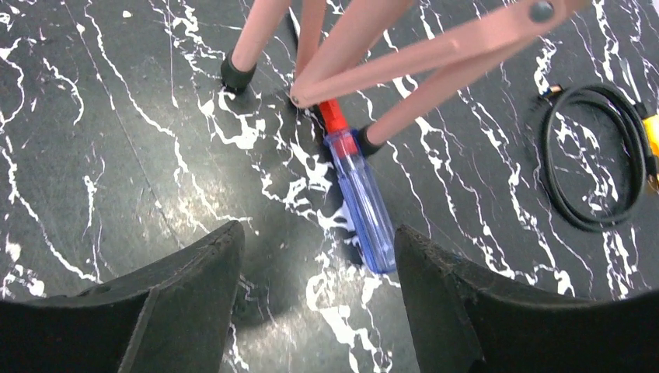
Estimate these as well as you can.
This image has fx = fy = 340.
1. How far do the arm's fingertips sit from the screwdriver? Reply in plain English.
Measured from the fingertips, the screwdriver is 2.8 inches away.
